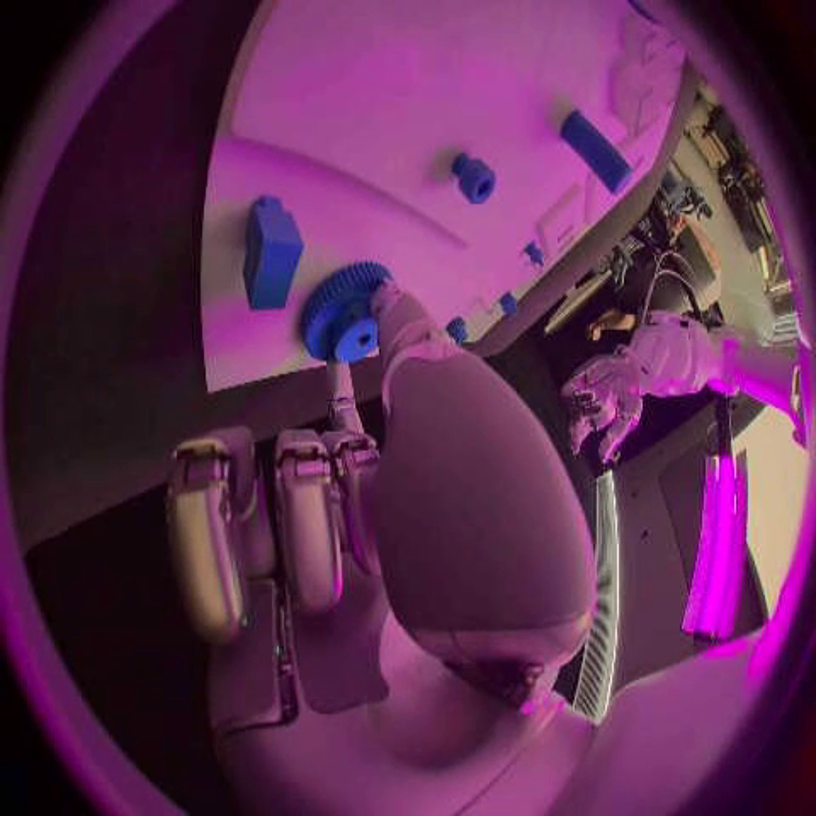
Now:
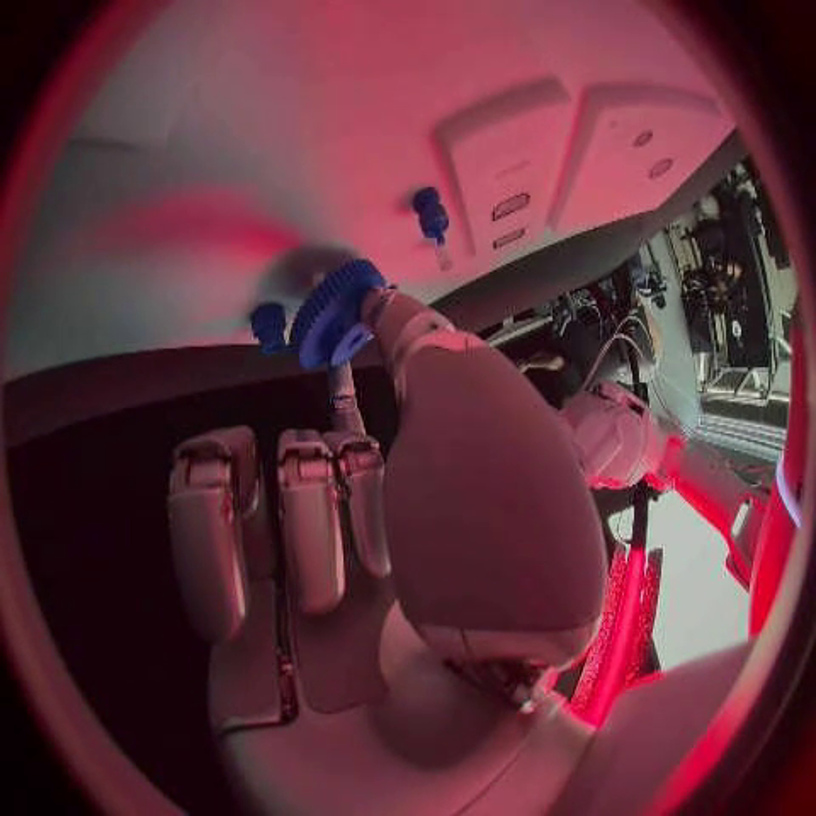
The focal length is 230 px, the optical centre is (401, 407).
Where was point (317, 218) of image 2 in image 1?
[492, 268]
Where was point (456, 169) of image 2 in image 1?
[544, 233]
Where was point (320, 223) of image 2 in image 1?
[492, 270]
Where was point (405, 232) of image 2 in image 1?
[520, 262]
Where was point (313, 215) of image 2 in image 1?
[492, 267]
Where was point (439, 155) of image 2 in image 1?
[536, 228]
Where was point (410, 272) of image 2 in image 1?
[518, 281]
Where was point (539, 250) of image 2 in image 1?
[583, 236]
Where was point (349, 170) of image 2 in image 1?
[508, 247]
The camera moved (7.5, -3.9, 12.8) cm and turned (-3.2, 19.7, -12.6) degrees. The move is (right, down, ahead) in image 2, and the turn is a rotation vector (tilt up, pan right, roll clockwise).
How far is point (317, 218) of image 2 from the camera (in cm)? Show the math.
Same point in image 1: (492, 268)
Lens distortion: too large to triangulate
Depth by eye ≈ 8.0 cm
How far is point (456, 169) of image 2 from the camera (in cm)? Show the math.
Same point in image 1: (544, 233)
Lens distortion: too large to triangulate
Depth by eye ≈ 7.0 cm
